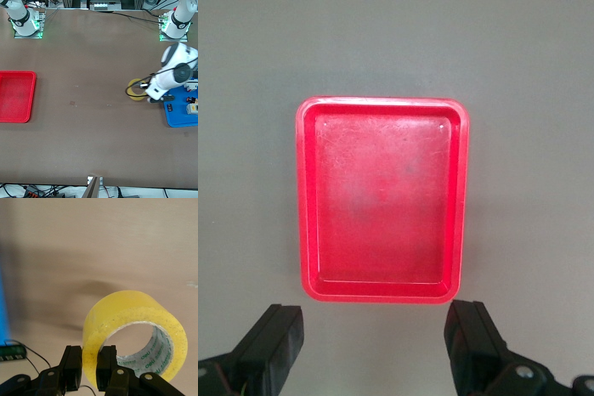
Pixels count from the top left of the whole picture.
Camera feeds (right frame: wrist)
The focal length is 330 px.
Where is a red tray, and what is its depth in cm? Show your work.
Pixel: (382, 199)
Edges: (378, 302), (383, 98)
Span in pixels = √((383 - 378)² + (302 - 98)²) = 204 px
True span ≈ 33.2 cm
Distance from the camera = focal length × true span / span in pixels = 330 × 33.2 / 204 = 53.7 cm
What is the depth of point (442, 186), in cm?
54.6
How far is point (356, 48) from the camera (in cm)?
50.9
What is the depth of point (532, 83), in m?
0.52
